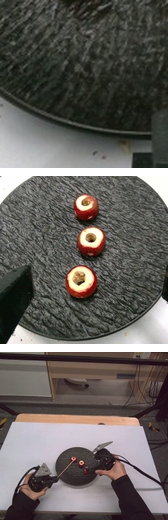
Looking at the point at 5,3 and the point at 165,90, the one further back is the point at 5,3.
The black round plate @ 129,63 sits 16 cm from the camera.
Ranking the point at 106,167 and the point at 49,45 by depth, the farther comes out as the point at 49,45.
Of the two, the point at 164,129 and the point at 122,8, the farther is the point at 122,8.
